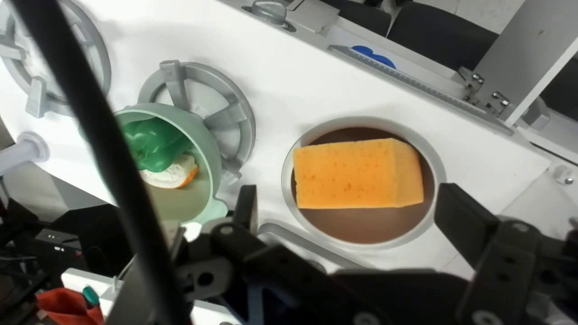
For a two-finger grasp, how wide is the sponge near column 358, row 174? 2.3 inches
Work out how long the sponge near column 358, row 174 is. 4.7 inches
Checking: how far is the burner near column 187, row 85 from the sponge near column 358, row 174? 7.3 inches
